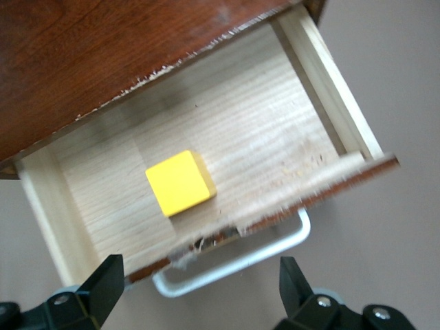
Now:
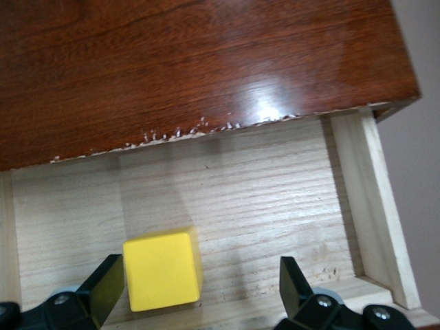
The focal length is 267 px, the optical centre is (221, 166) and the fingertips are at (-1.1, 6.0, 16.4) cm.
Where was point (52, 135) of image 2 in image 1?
[71, 102]
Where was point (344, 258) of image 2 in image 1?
[327, 145]
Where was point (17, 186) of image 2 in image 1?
[63, 163]
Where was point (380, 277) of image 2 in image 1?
[353, 146]
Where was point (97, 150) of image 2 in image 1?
[103, 102]
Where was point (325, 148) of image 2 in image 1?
[288, 61]
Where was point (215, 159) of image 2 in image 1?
[201, 98]
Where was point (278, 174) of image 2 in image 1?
[254, 93]
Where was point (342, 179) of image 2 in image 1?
[308, 81]
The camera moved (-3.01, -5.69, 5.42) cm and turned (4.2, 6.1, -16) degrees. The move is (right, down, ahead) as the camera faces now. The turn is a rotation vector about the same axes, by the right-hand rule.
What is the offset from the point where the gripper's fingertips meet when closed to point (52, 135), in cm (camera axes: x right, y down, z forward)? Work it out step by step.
Same point in image 1: (71, 102)
Lens distortion: small
With the camera's turn undone = (71, 102) rotated by (-4.2, -6.1, 16) degrees = (58, 74)
Parallax in y = 74 − 135 = -61 px
Pixels from centre = 74 − 166 = -92 px
Depth = (focal length × move down − pixels from centre × move ahead) / parallax = (267 × (-5.69) − (-92) × 5.42) / (-61) = (-1519.23 − (-498.64)) / (-61) = -1020.59 / (-61) = 16.7 cm
Right of the camera = (x − centre x) × depth / focal length = (52 − 221) × 16.7 / 267 = -10.6 cm
Down from the camera = (y − centre y) × depth / focal length = (135 − 166) × 16.7 / 267 = -1.9 cm
From the fingertips = (right, down, depth) − fingertips = (-10.6, -1.9, 16.7) − (-1.1, 6.0, 16.4) = (-9.5, -7.9, 0.3) cm
Between the fingers? no
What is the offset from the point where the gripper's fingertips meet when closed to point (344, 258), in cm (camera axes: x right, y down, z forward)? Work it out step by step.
Same point in image 1: (327, 145)
Lens distortion: small
With the camera's turn undone = (327, 145) rotated by (-4.2, -6.1, 16) degrees = (295, 190)
Parallax in y = 190 − 258 = -68 px
Pixels from centre = 190 − 166 = 24 px
Depth = (focal length × move down − pixels from centre × move ahead) / parallax = (267 × (-5.69) − 24 × 5.42) / (-68) = (-1519.23 − 130.08) / (-68) = -1649.31 / (-68) = 24.3 cm
Right of the camera ≈ 11.3 cm
Down from the camera ≈ 8.5 cm
From the fingertips = (right, down, depth) − fingertips = (11.3, 8.5, 24.3) − (-1.1, 6.0, 16.4) = (12.4, 2.5, 7.9) cm
Between the fingers? no
